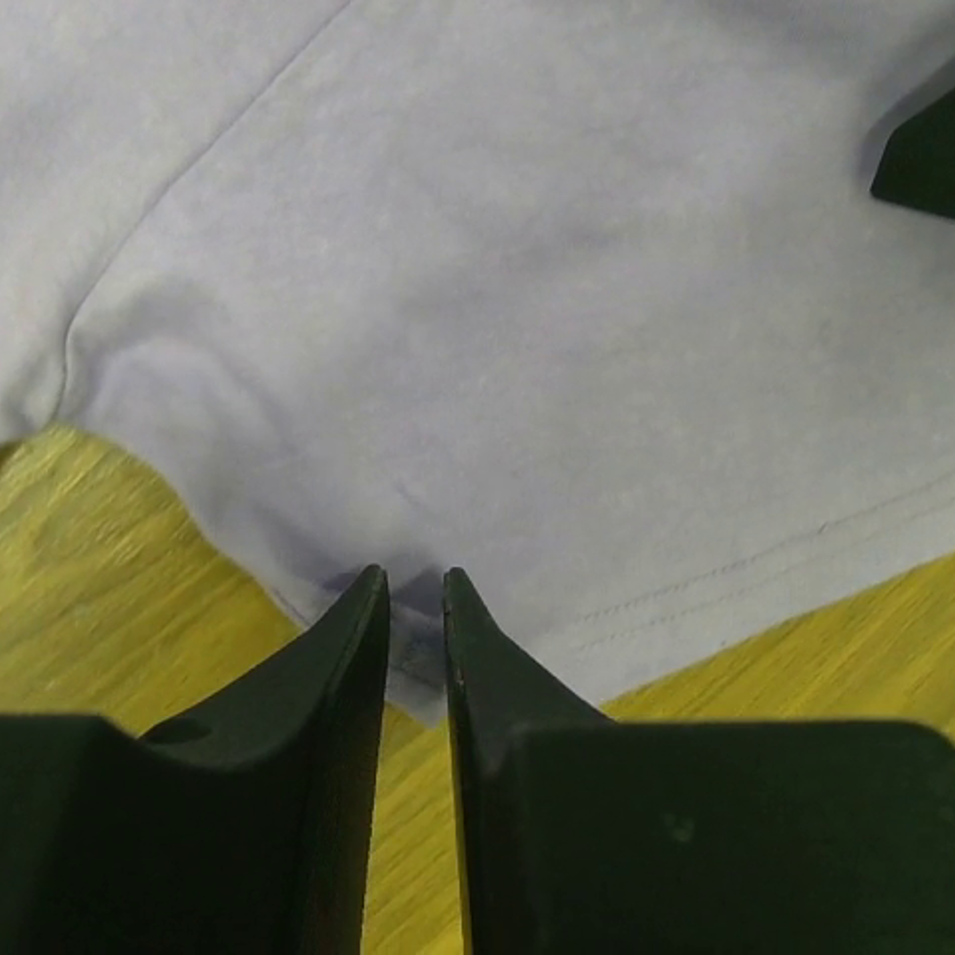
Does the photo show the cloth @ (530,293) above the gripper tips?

yes

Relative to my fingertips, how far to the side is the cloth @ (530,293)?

right: 22 millimeters

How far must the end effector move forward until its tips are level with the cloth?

39 millimeters

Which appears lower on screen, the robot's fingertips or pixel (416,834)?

pixel (416,834)

